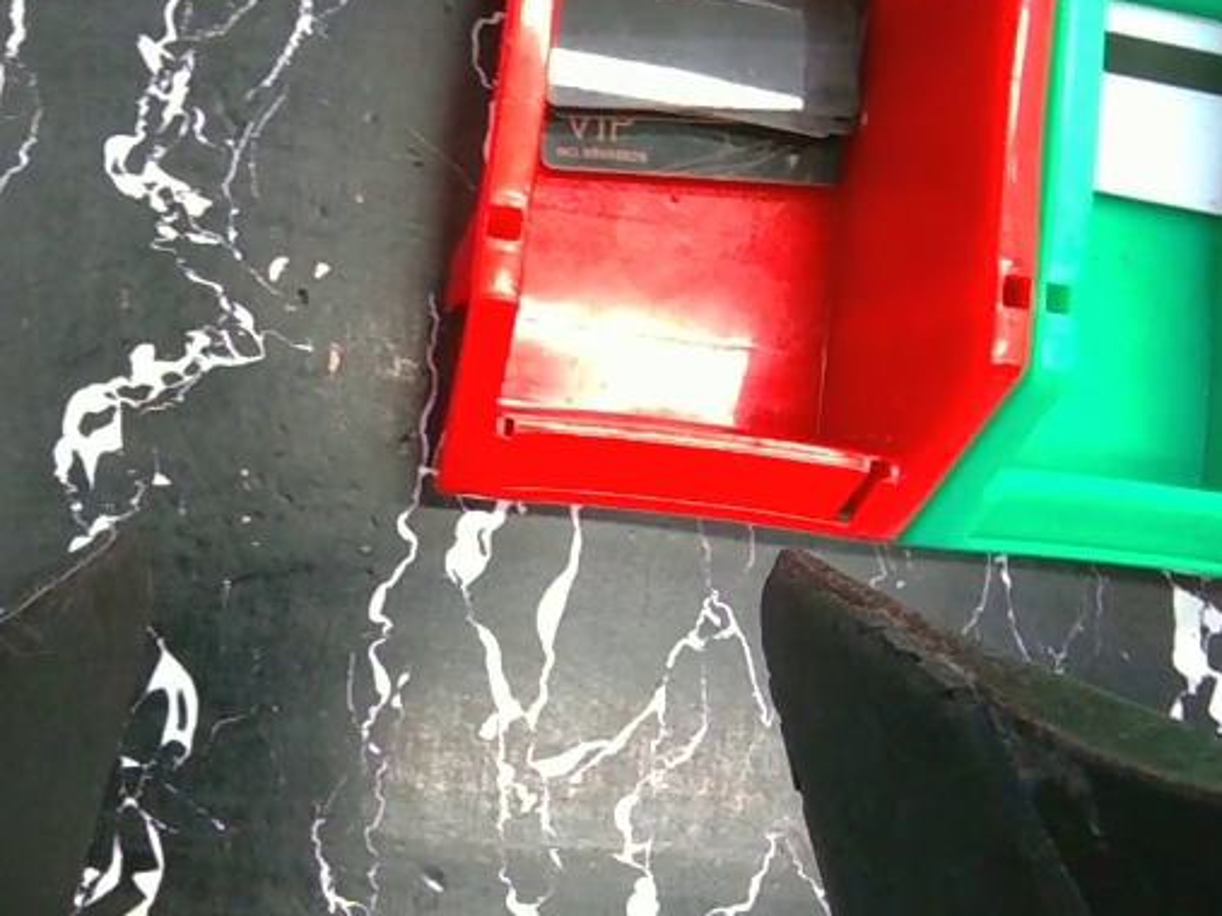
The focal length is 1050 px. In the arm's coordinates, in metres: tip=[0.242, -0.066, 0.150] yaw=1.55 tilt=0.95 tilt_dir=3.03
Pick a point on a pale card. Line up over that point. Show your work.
Pale card: at (1167, 107)
Where the gripper would land: (392, 541)
Offset right in the picture ≈ 0.227 m
Offset up in the picture ≈ 0.128 m
Picture right, in the arm's axes = (cos(yaw), sin(yaw)) = (cos(1.55), sin(1.55)) = (0.021, 1.000)
Picture up, in the arm's axes = (-sin(yaw), cos(yaw)) = (-1.000, 0.021)
Move = offset right · picture right + offset up · picture up = 0.227 · (0.021, 1.000) + 0.128 · (-1.000, 0.021) = (-0.123, 0.230) m
New position = tip + move = (0.242, -0.066) + (-0.123, 0.230) = (0.119, 0.164) m
Distance to move = √((-0.123)² + 0.230²) = 0.261 m
Lined up before the move (within 0.02 m)? 0.261 ≥ 0.02, so no
